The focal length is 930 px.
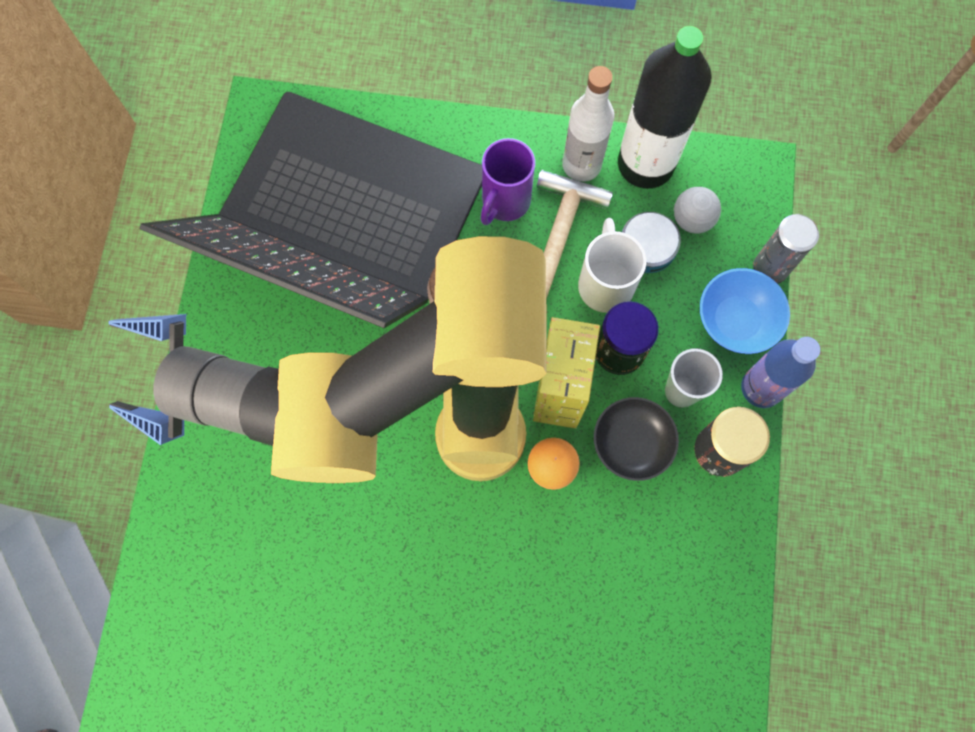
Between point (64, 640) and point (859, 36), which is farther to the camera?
point (859, 36)

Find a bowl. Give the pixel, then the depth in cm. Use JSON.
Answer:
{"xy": [636, 438], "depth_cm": 128.9}

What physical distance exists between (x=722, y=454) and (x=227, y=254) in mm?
675

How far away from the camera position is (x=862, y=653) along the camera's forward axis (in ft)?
6.804

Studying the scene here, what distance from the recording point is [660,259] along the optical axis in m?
1.328

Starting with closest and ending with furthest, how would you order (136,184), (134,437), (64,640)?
(64,640) → (134,437) → (136,184)

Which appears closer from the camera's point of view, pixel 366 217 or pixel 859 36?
pixel 366 217

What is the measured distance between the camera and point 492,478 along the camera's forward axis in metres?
1.268

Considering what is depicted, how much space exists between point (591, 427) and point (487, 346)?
597 millimetres

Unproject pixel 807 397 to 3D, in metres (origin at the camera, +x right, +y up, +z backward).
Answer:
(0.767, -0.075, -2.231)

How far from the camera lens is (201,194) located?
7.772 ft

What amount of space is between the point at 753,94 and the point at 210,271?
1.659 meters

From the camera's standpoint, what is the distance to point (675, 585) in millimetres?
1240

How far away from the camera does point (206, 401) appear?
2.834 ft

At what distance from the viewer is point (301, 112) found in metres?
1.415

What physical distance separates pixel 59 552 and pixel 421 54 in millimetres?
1530

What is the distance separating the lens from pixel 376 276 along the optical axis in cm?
134.4

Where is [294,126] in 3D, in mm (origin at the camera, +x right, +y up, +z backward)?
(-292, 362, -1408)
